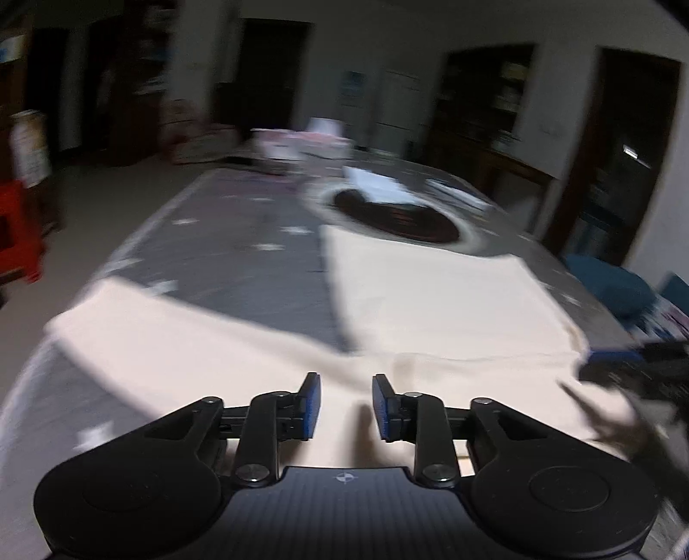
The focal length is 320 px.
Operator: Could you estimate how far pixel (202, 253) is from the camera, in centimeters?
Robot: 30.0 cm
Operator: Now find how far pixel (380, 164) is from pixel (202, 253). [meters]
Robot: 0.708 m
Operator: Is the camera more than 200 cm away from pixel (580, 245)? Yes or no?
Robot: yes
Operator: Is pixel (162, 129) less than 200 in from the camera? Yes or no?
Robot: yes
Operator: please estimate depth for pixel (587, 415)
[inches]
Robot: 7.8 in
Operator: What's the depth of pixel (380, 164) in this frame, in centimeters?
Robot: 86.4 cm
